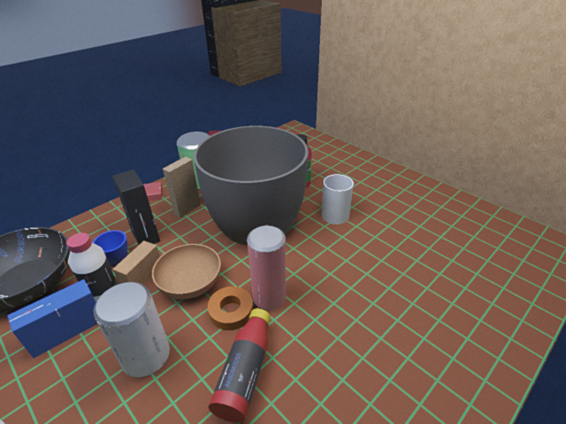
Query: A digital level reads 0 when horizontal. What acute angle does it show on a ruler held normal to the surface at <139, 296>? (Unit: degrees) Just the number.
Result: 90
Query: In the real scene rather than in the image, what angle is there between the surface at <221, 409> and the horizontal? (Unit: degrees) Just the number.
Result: 90
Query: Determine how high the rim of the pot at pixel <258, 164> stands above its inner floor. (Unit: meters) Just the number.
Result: 0.153
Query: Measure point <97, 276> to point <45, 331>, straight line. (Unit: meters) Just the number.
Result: 0.097
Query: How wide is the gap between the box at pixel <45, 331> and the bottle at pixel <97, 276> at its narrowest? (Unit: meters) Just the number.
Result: 0.009
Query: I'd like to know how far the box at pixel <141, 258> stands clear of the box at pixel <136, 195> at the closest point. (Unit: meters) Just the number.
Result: 0.037
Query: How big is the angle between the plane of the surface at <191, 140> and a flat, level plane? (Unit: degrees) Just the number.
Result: 0
